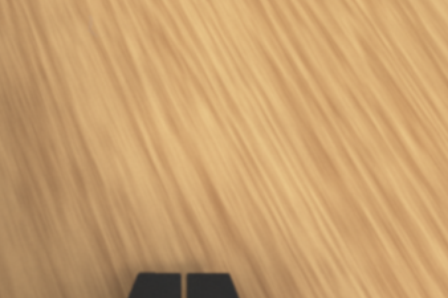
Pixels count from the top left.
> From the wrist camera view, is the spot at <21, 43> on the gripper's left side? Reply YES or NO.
YES
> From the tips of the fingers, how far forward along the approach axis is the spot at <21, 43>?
4.2 centimetres
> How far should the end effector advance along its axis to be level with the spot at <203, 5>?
6.6 centimetres
